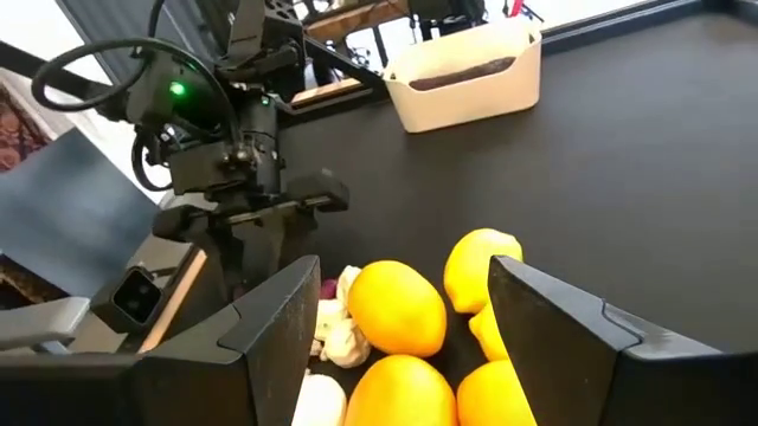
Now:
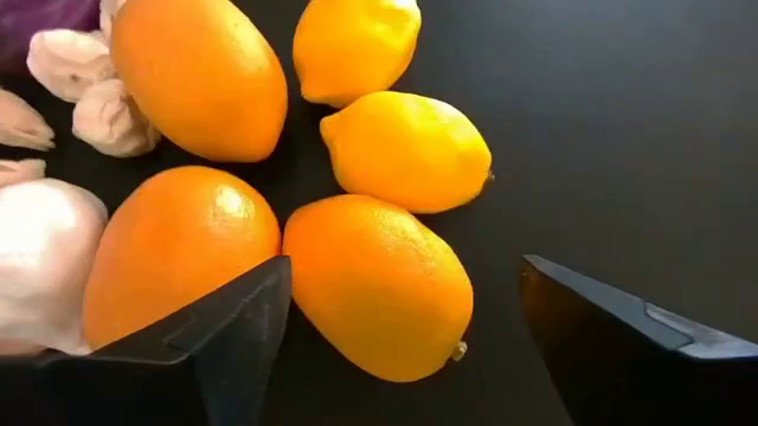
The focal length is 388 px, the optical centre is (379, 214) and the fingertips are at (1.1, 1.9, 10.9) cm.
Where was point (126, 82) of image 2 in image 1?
[354, 318]
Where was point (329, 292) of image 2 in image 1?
out of view
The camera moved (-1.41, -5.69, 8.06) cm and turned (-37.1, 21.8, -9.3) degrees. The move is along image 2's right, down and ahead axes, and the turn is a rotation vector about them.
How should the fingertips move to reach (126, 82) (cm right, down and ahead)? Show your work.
Match in image 1: (354, 318)
Lens distortion: too large to triangulate
Depth by eye: about 14.8 cm
Right of the camera: about -9.8 cm
Down from the camera: about -5.1 cm
From the fingertips = (right, down, depth) - fingertips = (-9.8, -5.1, 14.8) - (1.1, 1.9, 10.9) = (-10.9, -7.0, 3.9) cm
Between the fingers? no
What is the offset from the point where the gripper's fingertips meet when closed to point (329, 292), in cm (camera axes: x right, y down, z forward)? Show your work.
Match in image 1: out of view, so can't triangulate
Depth by eye: about 13.0 cm
Right of the camera = (x - centre x) * depth / focal length = (329 - 379) * 13.0 / 388 = -1.7 cm
Down from the camera = (y - centre y) * depth / focal length = (292 - 214) * 13.0 / 388 = 2.6 cm
From the fingertips = (right, down, depth) - fingertips = (-1.7, 2.6, 13.0) - (1.1, 1.9, 10.9) = (-2.8, 0.7, 2.1) cm
Between the fingers? no
